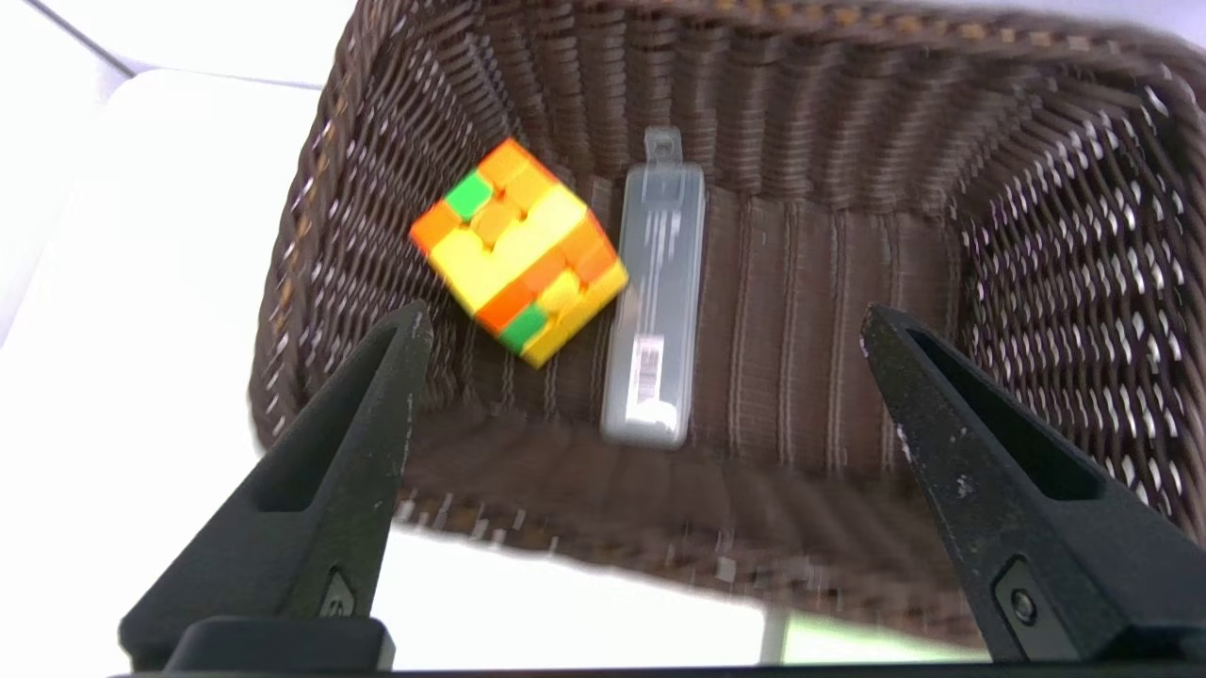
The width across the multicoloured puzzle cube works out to 8 centimetres.
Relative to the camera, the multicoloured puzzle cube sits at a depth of 23 centimetres.
